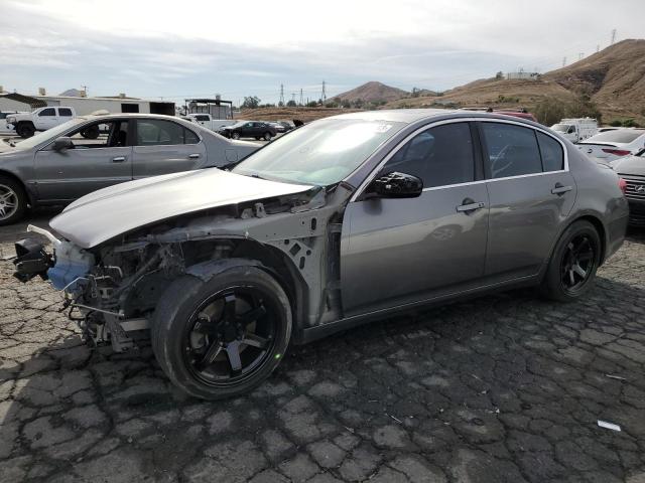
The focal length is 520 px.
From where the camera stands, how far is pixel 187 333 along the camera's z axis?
2.75 m

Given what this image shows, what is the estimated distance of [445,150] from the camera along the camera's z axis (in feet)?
12.2

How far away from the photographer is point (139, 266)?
289 cm

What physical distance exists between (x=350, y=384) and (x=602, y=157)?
1122 cm

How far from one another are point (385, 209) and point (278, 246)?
76 centimetres

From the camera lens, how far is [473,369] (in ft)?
11.2

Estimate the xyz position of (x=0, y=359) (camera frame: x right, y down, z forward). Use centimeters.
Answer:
(-210, 77, 336)

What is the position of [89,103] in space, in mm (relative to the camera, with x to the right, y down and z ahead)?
(-22883, -13592, 50594)

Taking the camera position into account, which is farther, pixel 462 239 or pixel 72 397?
pixel 462 239

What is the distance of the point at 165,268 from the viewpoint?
9.53 feet

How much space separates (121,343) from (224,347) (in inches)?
22.7

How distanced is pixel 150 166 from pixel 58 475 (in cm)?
593

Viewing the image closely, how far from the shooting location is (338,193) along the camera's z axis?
3186mm

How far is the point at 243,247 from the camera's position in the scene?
10.1ft

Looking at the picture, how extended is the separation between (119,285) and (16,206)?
5.29m

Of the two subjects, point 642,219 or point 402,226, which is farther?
point 642,219

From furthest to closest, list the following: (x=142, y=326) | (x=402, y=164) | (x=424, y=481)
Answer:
(x=402, y=164), (x=142, y=326), (x=424, y=481)

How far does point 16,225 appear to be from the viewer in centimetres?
720

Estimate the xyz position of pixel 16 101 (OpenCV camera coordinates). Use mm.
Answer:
(-29074, -13363, 49031)

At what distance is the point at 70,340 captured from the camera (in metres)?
3.66

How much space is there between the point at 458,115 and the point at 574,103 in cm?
5419

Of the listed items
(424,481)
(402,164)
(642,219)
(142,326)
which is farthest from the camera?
(642,219)

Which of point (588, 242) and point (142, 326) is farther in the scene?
point (588, 242)
